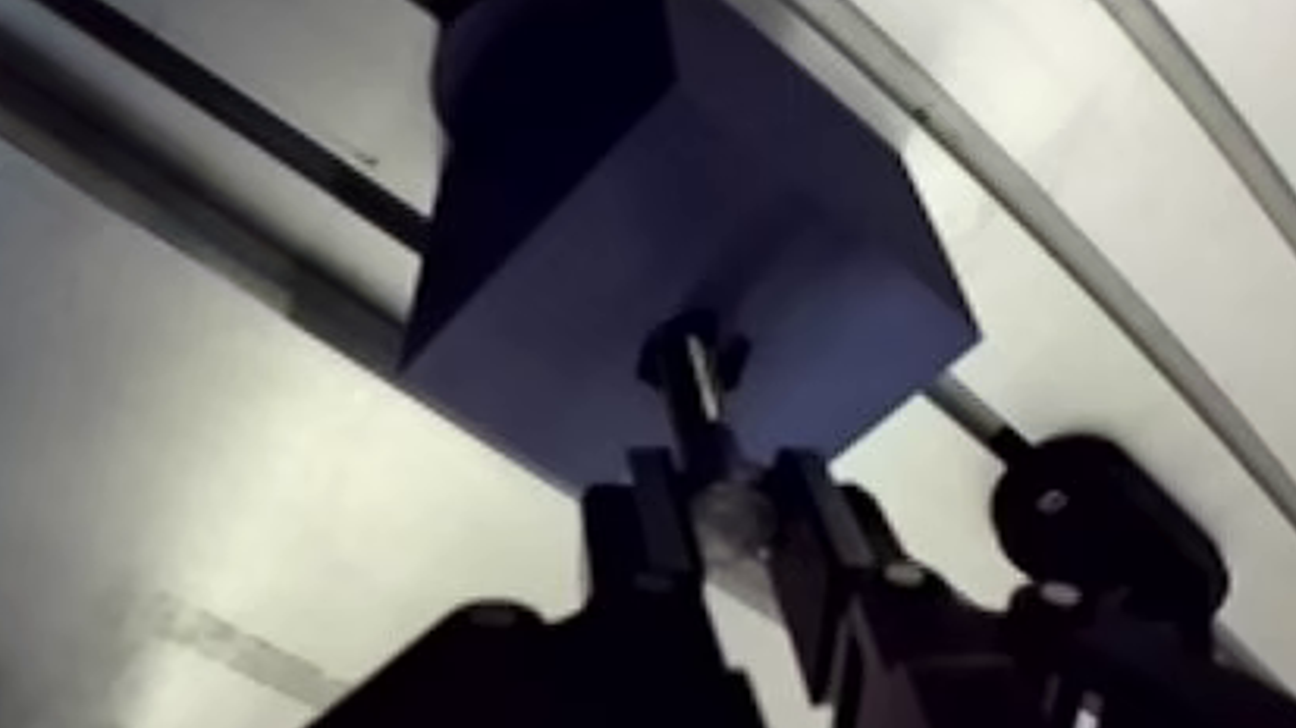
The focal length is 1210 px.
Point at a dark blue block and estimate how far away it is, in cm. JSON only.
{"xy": [669, 183], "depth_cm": 18.8}
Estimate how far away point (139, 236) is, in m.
0.266
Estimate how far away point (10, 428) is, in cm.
30.7
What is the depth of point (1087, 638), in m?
0.122
